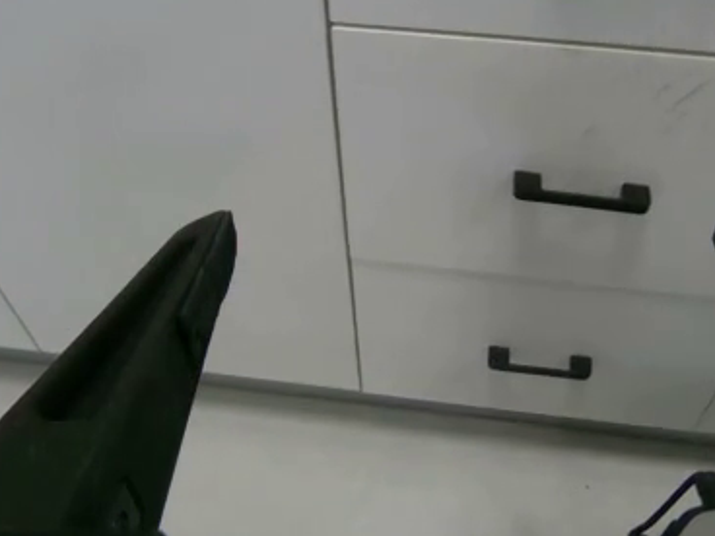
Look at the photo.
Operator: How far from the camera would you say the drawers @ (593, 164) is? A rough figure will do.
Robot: Around 44 centimetres
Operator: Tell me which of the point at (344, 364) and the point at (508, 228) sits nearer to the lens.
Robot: The point at (508, 228)
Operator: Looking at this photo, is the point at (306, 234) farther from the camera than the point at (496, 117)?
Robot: Yes
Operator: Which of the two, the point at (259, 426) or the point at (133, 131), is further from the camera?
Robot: The point at (259, 426)
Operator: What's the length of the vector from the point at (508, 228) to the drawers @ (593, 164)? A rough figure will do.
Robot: Around 9 centimetres
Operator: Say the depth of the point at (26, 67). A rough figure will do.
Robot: Around 49 centimetres
